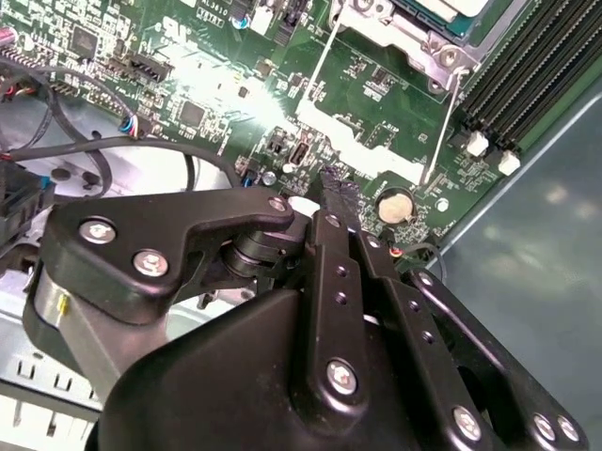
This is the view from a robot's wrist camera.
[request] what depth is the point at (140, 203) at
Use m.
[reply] about 0.084 m
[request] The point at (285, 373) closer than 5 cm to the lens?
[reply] no
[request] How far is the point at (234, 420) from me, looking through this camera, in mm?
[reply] about 55 mm
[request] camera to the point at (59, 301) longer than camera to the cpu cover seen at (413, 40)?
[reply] no
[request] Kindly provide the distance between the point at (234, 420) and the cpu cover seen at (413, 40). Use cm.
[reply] about 16.7 cm
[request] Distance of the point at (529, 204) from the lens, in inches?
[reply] about 7.2 in
